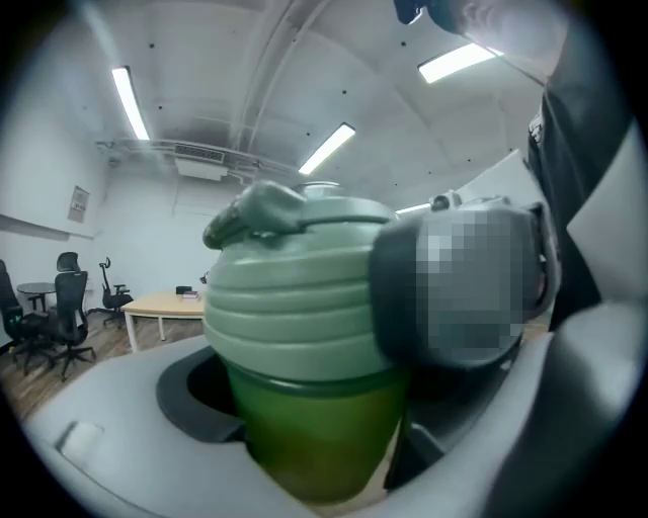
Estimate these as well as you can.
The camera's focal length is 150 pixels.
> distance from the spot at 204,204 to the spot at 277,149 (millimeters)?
Estimated: 1935 millimeters.
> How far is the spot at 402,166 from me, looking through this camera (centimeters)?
The depth is 316.4 centimeters.
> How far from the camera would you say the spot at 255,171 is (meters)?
The camera is 2.636 meters from the spot at 255,171.
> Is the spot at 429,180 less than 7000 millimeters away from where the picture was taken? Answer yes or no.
yes
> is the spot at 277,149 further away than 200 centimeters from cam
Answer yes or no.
yes
